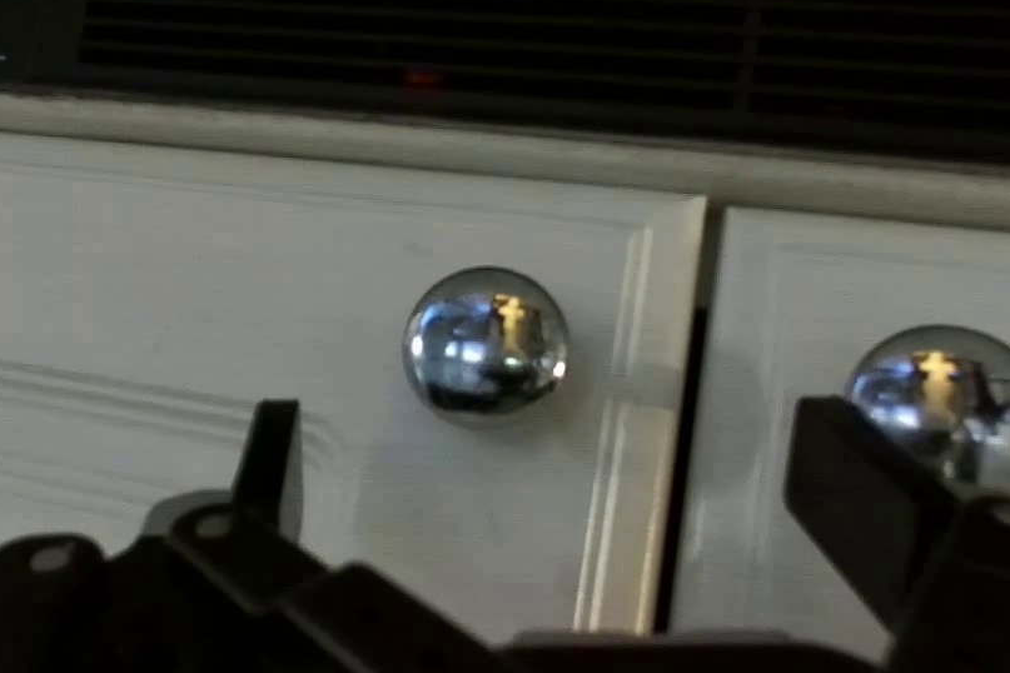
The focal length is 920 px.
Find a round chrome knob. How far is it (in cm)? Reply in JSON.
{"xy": [487, 327], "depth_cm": 18.0}
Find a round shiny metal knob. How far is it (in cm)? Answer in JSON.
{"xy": [949, 389], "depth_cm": 15.7}
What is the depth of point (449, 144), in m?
0.20
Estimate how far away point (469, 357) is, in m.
0.18
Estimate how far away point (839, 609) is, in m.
0.17
